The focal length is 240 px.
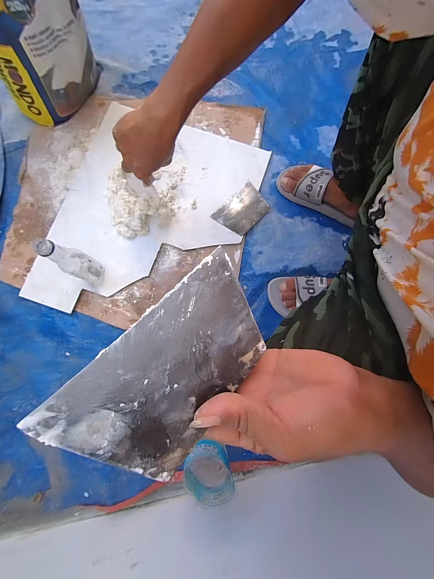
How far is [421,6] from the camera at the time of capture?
21.8cm

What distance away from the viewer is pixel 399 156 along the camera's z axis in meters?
0.258

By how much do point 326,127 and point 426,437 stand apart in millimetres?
832

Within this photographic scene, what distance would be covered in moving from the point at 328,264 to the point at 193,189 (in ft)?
1.366

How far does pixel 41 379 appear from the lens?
539 millimetres

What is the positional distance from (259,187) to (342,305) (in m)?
0.490

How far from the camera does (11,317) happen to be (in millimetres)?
581

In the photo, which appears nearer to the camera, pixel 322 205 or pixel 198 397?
pixel 198 397

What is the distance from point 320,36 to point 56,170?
96.7 centimetres

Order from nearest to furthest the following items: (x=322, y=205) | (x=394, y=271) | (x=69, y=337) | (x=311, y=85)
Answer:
1. (x=394, y=271)
2. (x=69, y=337)
3. (x=322, y=205)
4. (x=311, y=85)

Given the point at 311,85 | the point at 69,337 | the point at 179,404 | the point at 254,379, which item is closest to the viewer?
the point at 179,404

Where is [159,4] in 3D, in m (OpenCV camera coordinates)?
(-0.204, -1.003, 0.828)

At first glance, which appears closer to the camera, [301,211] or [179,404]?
[179,404]

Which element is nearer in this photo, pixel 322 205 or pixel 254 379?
pixel 254 379

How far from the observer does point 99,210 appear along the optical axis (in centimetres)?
64.0

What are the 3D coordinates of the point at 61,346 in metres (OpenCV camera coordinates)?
(-0.374, 0.137, 0.567)

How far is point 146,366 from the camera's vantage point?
139 millimetres

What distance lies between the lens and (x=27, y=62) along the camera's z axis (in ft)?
1.798

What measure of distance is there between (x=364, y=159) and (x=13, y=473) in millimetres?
1071

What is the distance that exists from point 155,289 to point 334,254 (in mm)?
480

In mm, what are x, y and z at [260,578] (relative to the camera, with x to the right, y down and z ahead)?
(69, 455, 371)

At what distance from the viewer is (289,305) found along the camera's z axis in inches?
23.23

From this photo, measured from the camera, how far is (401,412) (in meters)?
0.171
